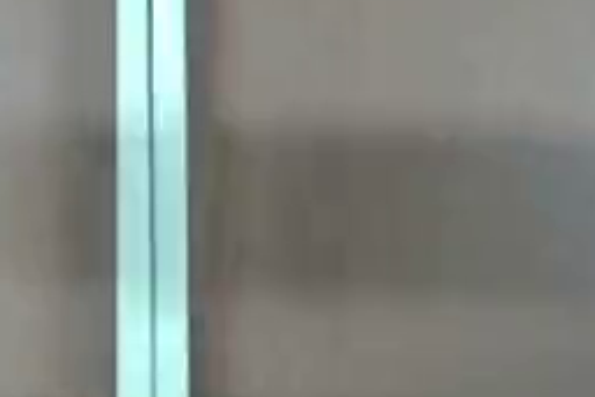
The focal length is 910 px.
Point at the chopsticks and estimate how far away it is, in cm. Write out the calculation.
Location: (149, 75)
Edge pixels: (116, 214), (188, 214)
Span in the image = 188 - 116 = 72 px
Real span: about 1.2 cm
Depth = focal length * real span / span in the image = 910 * 1.2 / 72 = 15.2 cm
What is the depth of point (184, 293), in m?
0.15
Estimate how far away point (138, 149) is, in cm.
15.5
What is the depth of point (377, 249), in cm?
17.3
